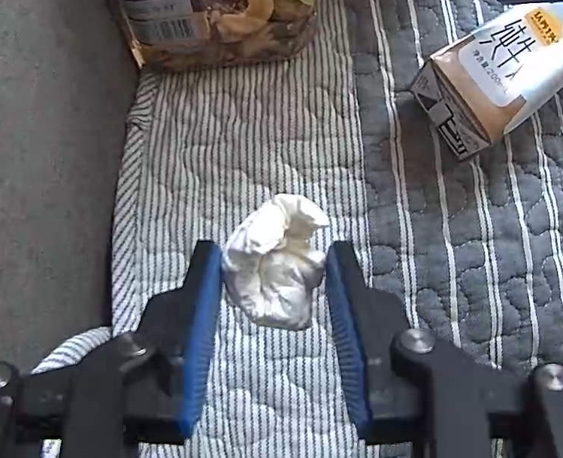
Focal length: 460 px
Q1. Pixel column 238, row 325: more than 10 in from the lens or not?
A1. no

Q2. Pixel column 206, row 267: more than 9 in from the lens or not?
A2. no

Q3. Pixel column 460, row 232: more than 4.1 in from the lens or not?
A3. yes

Q4. Pixel column 370, row 119: more than 5 in from the lens or not?
A4. yes

Q5. Pixel column 101, row 71: more than 9.8 in from the lens or not?
A5. no

Q6. Pixel column 248, row 198: more than 20 in from the lens or not?
A6. no

Q7. Please give distance of pixel column 370, row 119 from pixel column 460, row 232. Measure in inches. Roughly is fine.
A7. ~3 in

Q8. How far does the camera sit from pixel column 512, row 246, in inches? Roughly is fine.
A8. ~8 in

